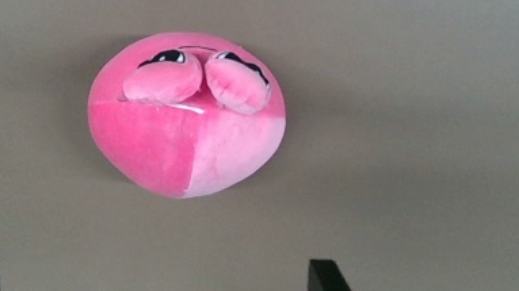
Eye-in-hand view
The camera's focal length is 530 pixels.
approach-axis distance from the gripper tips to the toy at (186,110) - 26.4 cm
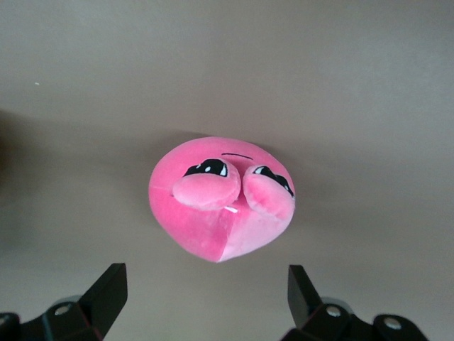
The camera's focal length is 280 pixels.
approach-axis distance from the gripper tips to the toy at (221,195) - 6.7 cm
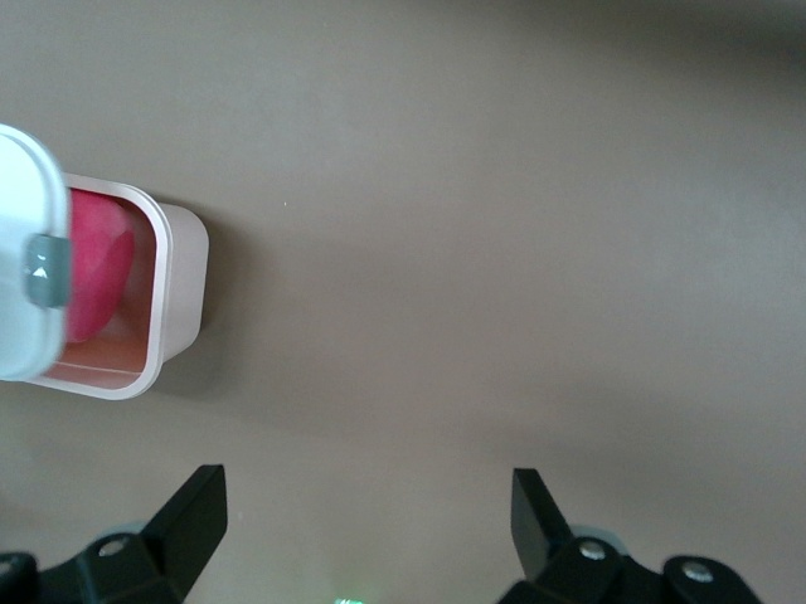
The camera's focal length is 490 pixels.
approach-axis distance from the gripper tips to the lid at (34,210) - 26.7 cm
